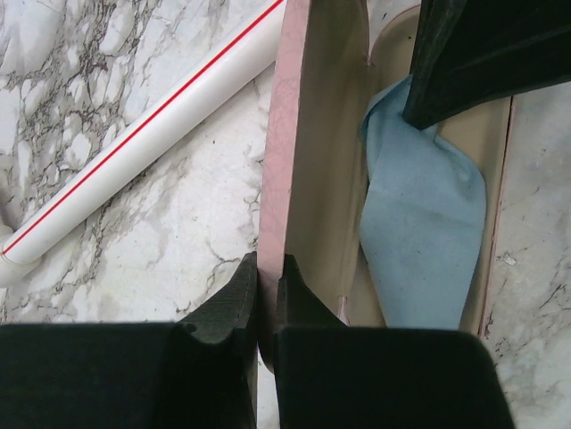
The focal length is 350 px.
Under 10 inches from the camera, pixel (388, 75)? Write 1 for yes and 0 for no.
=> 1
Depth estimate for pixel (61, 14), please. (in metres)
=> 0.263 metres
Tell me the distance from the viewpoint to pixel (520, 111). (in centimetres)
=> 15.3 centimetres
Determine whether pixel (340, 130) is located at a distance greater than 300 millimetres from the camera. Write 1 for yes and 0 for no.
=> 0
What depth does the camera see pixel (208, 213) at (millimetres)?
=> 223 millimetres
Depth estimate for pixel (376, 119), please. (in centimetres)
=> 15.0 centimetres
